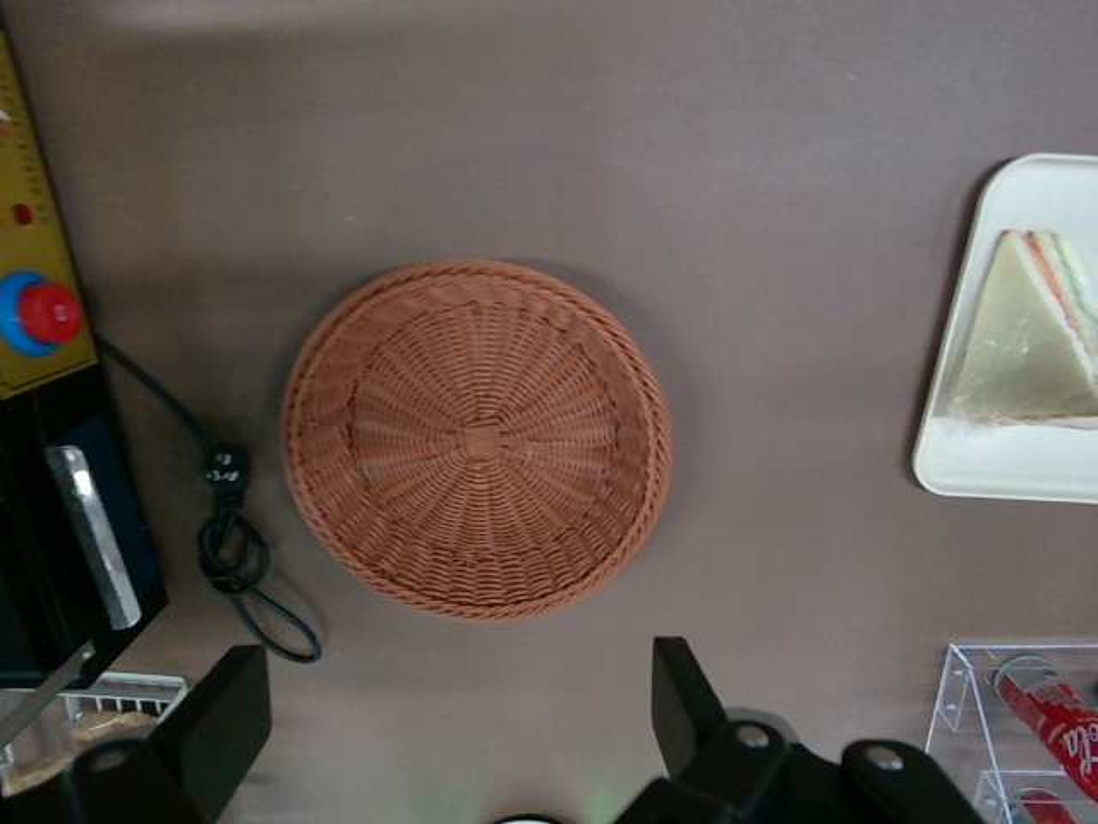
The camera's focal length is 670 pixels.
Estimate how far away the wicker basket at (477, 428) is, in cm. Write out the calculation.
True size ≈ 28.9 cm
Edge pixels: (283, 440), (669, 440)
Size in the image = 669 - 283 = 386 px
Distance = focal length · true size / size in the image = 670 · 28.9 / 386 = 50.2 cm
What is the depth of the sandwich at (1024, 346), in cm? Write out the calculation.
True size ≈ 13.7 cm
Edge pixels: (1022, 420), (1028, 232)
Size in the image = √((1028 - 1022)² + (420 - 232)²) = 188 px
Distance = focal length · true size / size in the image = 670 · 13.7 / 188 = 48.8 cm
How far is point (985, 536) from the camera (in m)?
0.573
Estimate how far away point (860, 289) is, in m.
0.503
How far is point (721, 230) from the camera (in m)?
0.490
